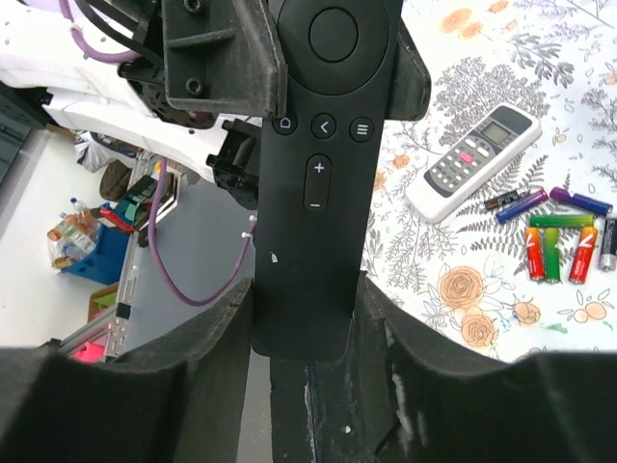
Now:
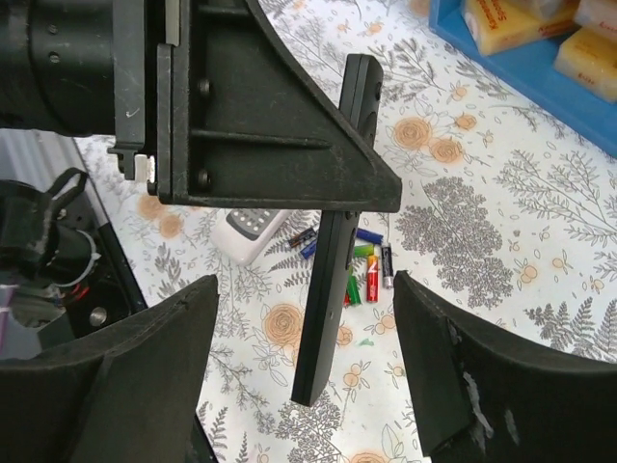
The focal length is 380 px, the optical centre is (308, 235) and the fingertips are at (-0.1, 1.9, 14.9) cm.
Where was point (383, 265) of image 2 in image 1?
[603, 241]
